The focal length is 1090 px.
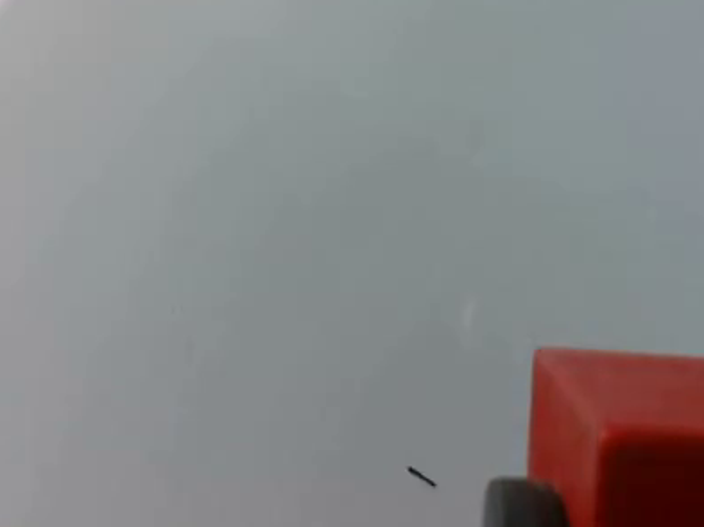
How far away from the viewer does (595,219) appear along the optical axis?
0.40 metres

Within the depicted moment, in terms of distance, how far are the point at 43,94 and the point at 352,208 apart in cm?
12.3

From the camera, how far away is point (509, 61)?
41.5cm

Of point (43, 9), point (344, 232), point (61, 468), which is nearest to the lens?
point (61, 468)

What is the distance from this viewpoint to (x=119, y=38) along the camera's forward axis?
417 mm

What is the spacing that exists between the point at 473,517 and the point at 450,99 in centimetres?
15.3

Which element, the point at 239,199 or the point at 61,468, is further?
the point at 239,199

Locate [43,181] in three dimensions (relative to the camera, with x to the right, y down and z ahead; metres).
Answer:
(-0.112, -0.030, 0.399)

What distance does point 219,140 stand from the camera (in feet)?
1.33

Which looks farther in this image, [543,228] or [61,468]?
[543,228]

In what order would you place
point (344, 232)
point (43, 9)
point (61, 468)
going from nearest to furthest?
point (61, 468), point (344, 232), point (43, 9)

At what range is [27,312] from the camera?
0.39 metres

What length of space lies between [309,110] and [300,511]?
0.15 metres

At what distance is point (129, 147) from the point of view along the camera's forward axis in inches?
15.88

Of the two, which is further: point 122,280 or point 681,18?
point 681,18

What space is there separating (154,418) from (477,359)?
113 millimetres

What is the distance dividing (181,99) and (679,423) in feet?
1.10

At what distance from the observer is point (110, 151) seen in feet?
1.32

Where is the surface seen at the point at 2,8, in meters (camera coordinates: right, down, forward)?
(-0.133, -0.097, 0.421)

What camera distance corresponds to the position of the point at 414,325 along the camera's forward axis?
38.4 centimetres

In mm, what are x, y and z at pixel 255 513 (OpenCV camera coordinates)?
(-32, 83, 365)

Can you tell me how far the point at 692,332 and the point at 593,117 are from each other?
0.288ft

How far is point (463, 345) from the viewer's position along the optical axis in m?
0.38
